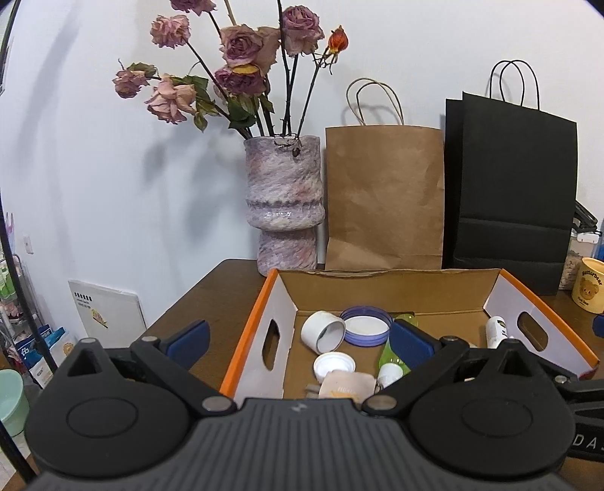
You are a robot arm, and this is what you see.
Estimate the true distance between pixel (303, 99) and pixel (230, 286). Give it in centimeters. 36.9 centimeters.
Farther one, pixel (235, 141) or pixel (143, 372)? Pixel (235, 141).
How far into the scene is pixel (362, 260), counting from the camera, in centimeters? 48.1 centimeters.
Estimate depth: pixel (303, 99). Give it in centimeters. 47.6 centimeters.
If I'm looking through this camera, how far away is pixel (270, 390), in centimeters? 22.6 centimeters.
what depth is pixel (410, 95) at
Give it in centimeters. 43.3 centimeters.
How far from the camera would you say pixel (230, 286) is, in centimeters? 47.4 centimeters.
